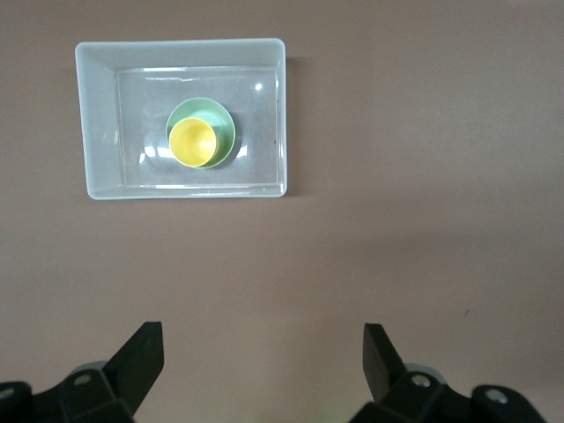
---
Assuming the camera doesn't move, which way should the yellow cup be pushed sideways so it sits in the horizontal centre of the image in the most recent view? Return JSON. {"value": "right"}
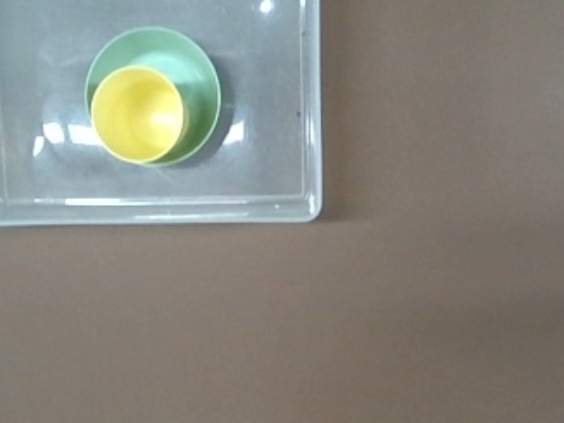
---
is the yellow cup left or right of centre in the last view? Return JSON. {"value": "left"}
